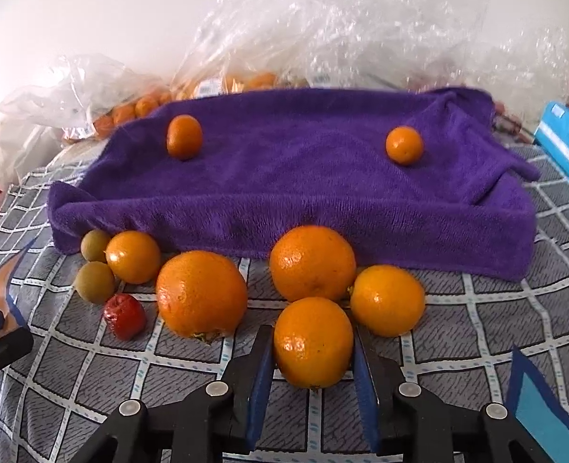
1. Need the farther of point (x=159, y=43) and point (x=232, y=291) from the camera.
point (x=159, y=43)
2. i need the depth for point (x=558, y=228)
15.2 centimetres
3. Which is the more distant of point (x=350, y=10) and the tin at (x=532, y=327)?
not found
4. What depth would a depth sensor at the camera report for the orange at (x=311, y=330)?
9.7 centimetres
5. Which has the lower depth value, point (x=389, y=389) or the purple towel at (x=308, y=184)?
point (x=389, y=389)
